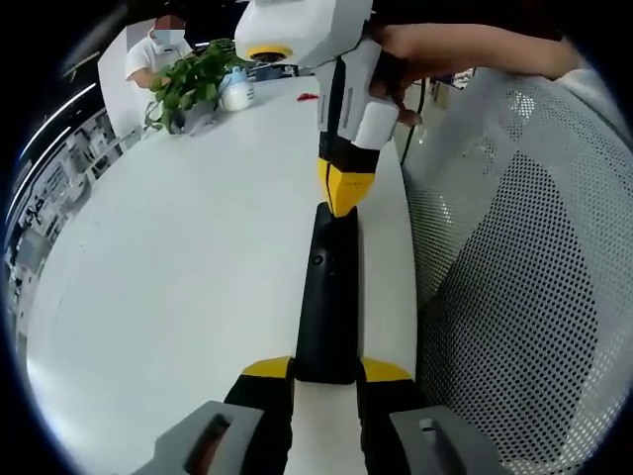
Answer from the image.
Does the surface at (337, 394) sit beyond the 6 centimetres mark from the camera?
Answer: yes
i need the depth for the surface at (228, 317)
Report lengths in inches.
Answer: Maybe 5.7 inches.
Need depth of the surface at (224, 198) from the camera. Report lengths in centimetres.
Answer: About 22.7 centimetres.
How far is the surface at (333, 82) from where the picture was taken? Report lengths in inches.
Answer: It's roughly 4.2 inches from the lens.
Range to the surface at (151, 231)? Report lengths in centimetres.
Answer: 20.3 centimetres, roughly.
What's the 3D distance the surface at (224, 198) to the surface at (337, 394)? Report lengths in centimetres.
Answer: It's about 23.6 centimetres.
